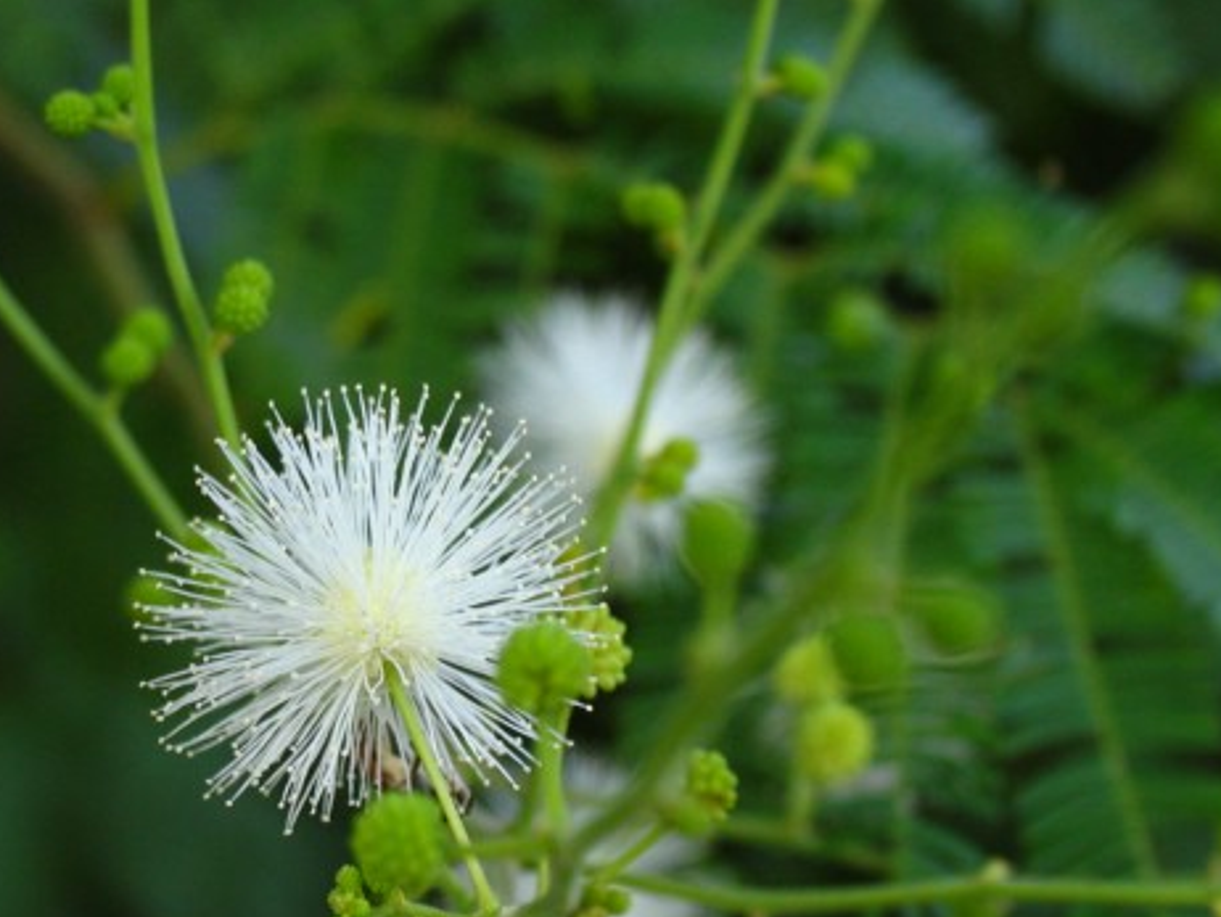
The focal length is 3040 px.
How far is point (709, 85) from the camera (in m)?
0.199
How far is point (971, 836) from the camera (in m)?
0.169
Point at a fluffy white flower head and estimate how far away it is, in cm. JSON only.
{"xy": [363, 601], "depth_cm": 13.8}
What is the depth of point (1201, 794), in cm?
17.0
